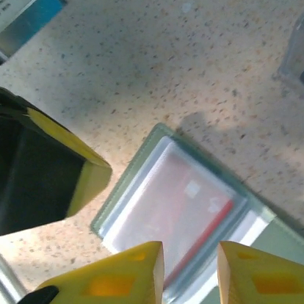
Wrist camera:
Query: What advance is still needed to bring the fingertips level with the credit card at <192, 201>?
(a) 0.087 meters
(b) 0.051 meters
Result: a
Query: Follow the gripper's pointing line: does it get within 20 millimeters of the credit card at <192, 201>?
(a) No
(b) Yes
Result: a
